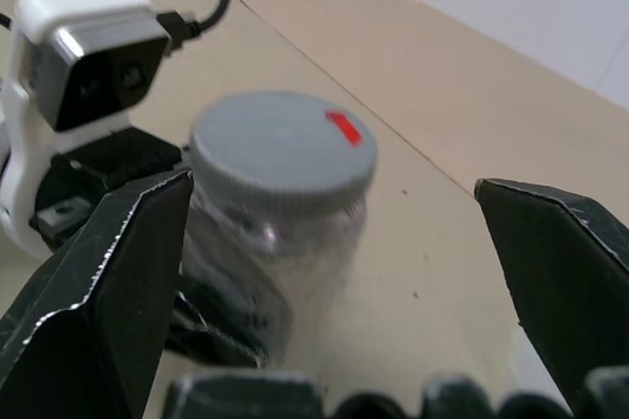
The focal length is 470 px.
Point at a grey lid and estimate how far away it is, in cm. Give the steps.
Pixel: (276, 153)
Opposite edges: (192, 153), (376, 153)
Span in the image = 376 - 192 = 184 px
True span ≈ 4.7 cm
Distance from the camera = focal length × true span / span in the image = 470 × 4.7 / 184 = 12.0 cm
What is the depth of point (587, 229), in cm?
6.9
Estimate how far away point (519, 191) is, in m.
0.09
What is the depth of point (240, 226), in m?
0.11
